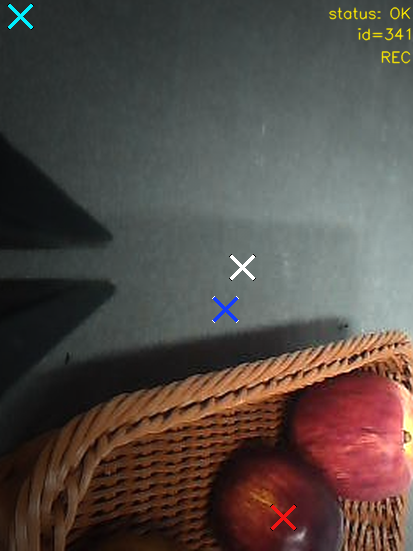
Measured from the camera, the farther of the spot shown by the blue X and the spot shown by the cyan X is the spot shown by the blue X.
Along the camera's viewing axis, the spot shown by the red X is thirteen inches out.
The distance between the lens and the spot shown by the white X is fourteen inches.
